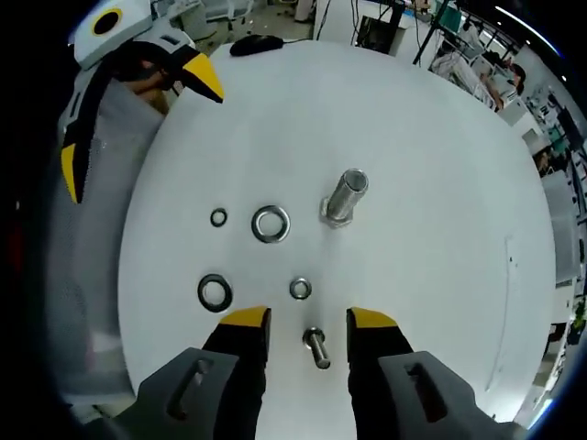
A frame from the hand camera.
Q1. depth of the spot at pixel (369, 316)
A) 2 centimetres
B) 9 centimetres
C) 4 centimetres
A1. B

Q2. depth of the spot at pixel (393, 116)
A) 42 centimetres
B) 23 centimetres
A2. B

Q3. depth of the small upright bolt seen at (316, 346)
A) 6 centimetres
B) 12 centimetres
A3. B

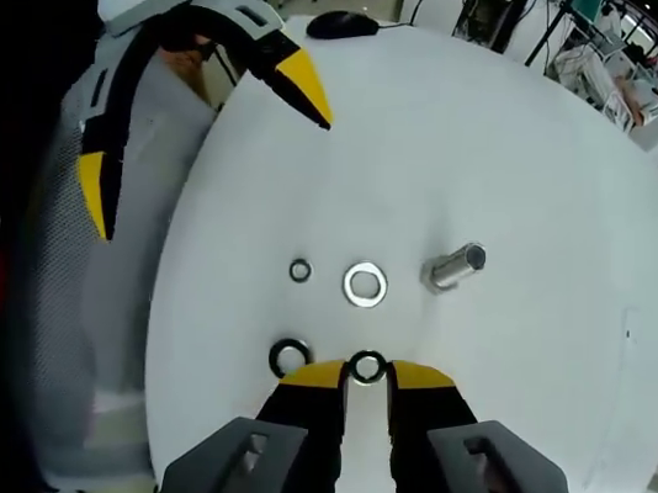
Q4. depth of the spot at pixel (288, 96)
A) 13 centimetres
B) 25 centimetres
A4. A

Q5. depth of the spot at pixel (520, 265)
A) 29 centimetres
B) 20 centimetres
A5. B

Q6. depth of the spot at pixel (366, 212)
A) 12 centimetres
B) 22 centimetres
A6. B

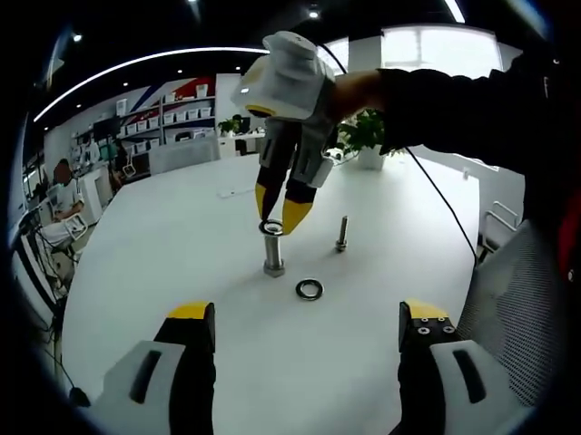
Q7. depth of the large washer seen at (270, 227)
A) 5 centimetres
B) 24 centimetres
C) 2 centimetres
D) 11 centimetres
A7. B

Q8. depth of the spot at pixel (303, 384)
A) 43 centimetres
B) 23 centimetres
C) 13 centimetres
D) 7 centimetres
A8. C

Q9. depth of the spot at pixel (170, 100)
A) 300 centimetres
B) 656 centimetres
C) 1433 centimetres
A9. A

